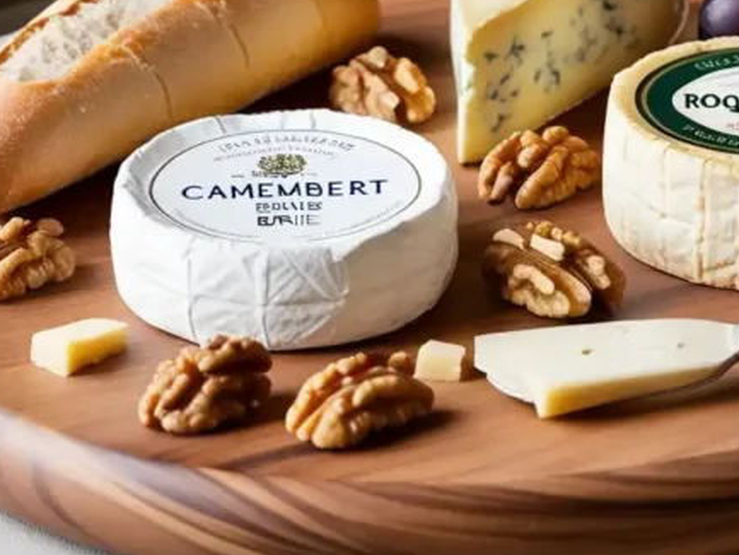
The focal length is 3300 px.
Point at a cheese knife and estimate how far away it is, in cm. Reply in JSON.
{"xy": [722, 347], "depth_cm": 99.1}
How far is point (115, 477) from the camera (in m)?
0.952
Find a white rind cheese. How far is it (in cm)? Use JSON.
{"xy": [284, 227], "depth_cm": 101.5}
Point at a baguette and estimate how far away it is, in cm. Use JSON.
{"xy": [139, 67], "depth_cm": 113.4}
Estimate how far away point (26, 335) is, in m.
1.024
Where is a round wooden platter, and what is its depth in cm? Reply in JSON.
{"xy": [584, 460], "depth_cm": 95.8}
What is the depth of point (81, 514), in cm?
95.6
